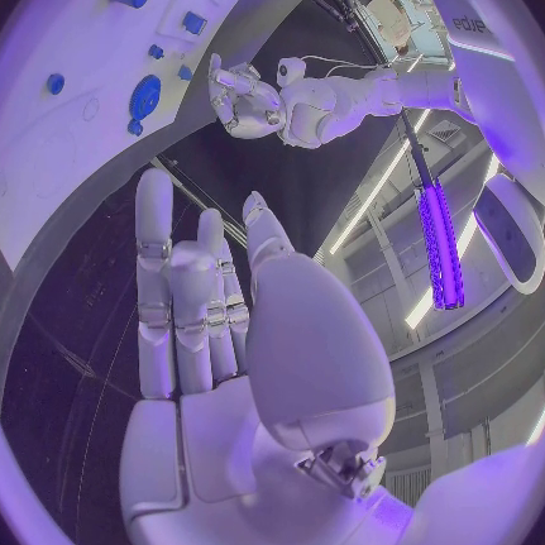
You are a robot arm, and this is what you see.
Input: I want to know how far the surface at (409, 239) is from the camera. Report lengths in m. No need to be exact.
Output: Roughly 2.2 m from the viewpoint.
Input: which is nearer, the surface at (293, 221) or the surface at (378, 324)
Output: The surface at (293, 221).
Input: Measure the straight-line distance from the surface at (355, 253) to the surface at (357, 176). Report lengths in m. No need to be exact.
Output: It comes to 2.1 m.
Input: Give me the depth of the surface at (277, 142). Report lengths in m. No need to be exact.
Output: It's about 1.1 m away.
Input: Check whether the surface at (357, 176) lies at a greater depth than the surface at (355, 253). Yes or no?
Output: No
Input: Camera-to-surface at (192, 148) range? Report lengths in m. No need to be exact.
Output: It's 0.9 m away.
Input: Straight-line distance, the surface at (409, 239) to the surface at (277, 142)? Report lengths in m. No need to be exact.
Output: I get 2.5 m.
